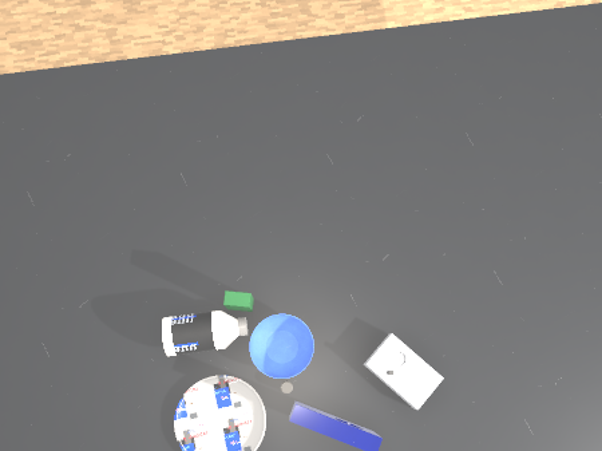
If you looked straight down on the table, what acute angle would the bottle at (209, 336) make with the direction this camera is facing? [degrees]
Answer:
78
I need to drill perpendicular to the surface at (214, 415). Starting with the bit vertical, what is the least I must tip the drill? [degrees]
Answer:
0
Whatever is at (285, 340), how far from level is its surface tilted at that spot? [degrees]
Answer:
0
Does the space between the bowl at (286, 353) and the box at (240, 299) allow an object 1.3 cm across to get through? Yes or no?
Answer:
yes
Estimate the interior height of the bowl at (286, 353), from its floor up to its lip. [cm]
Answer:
3.7
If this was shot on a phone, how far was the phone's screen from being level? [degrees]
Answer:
13
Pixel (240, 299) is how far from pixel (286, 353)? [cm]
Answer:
13.9
